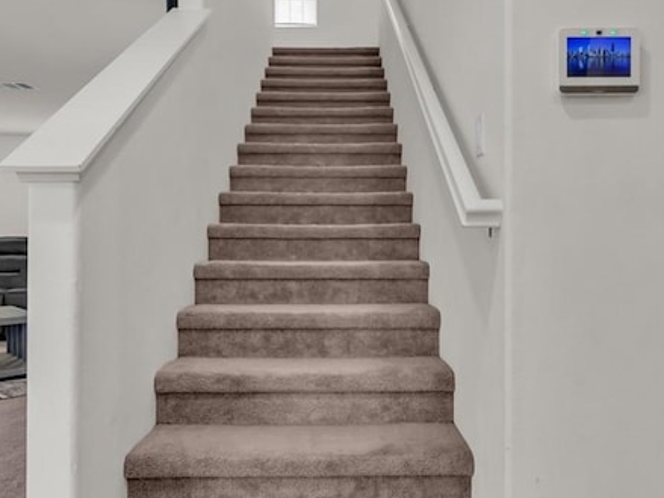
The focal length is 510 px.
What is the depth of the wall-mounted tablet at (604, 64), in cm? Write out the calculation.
Endpoints: (559, 60), (640, 60)
Actual span ≈ 19.0 cm
Span in the image = 640 − 559 = 81 px
Distance = focal length × actual span / span in the image = 510 × 19.0 / 81 = 119.6 cm
